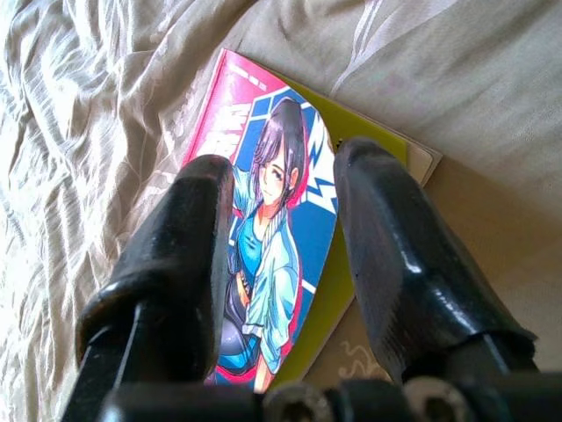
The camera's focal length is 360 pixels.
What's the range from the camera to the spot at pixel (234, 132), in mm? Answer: Approx. 220 millimeters
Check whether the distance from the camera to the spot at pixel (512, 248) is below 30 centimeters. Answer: Yes
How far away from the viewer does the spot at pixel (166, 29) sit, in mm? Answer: Approx. 266 millimeters
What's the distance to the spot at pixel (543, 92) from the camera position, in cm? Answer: Approx. 11.8 centimeters
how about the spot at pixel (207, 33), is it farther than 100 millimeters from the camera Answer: Yes
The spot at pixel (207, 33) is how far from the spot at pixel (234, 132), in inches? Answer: Approx. 2.9 inches
